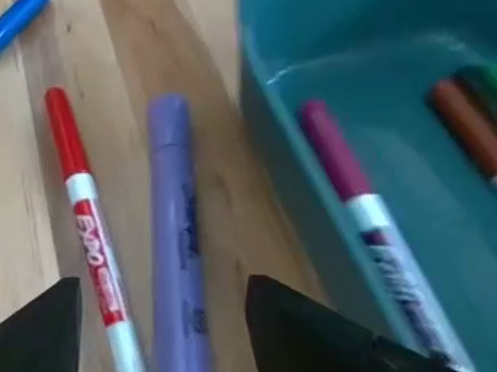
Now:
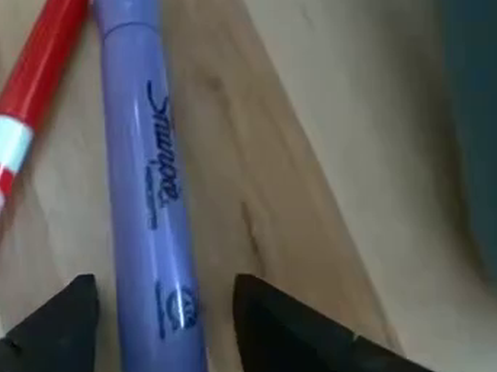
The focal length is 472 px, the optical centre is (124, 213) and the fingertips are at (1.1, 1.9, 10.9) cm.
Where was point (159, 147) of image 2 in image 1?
[188, 221]
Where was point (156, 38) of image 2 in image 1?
[185, 153]
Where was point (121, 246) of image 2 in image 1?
[158, 278]
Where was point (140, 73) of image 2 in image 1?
[175, 175]
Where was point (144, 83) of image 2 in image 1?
[179, 183]
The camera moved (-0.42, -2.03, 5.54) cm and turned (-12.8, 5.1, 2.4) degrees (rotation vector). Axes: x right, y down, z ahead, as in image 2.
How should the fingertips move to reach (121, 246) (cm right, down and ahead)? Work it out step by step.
In image 1: (158, 278)
Lens distortion: small
Without the rotation = (158, 278) rotated by (12.8, -5.1, -2.4) degrees = (116, 171)
Parallax in y = 171 - 246 = -75 px
Pixels from centre = 171 - 213 = -42 px
Depth = (focal length * move down - pixels from centre * move ahead) / parallax = (472 * (-2.03) - (-42) * 5.54) / (-75) = (-958.16 - (-232.68)) / (-75) = -725.48 / (-75) = 9.7 cm
Right of the camera = (x - centre x) * depth / focal length = (121 - 124) * 9.7 / 472 = -0.1 cm
Down from the camera = (y - centre y) * depth / focal length = (246 - 213) * 9.7 / 472 = 0.7 cm
Offset = (right, down, depth) - fingertips = (-0.1, 0.7, 9.7) - (1.1, 1.9, 10.9) = (-1.2, -1.2, -1.2) cm
Would closing now pinch that exact spot? maybe
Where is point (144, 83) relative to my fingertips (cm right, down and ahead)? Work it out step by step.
In image 1: (179, 183)
Lens distortion: too large to triangulate
Estimated depth: about 9.9 cm
Right of the camera = (x - centre x) * depth / focal length = (144 - 124) * 9.9 / 472 = 0.4 cm
Down from the camera = (y - centre y) * depth / focal length = (83 - 213) * 9.9 / 472 = -2.7 cm
Offset = (right, down, depth) - fingertips = (0.4, -2.7, 9.9) - (1.1, 1.9, 10.9) = (-0.7, -4.6, -1.0) cm
Would closing now pinch that exact spot? no
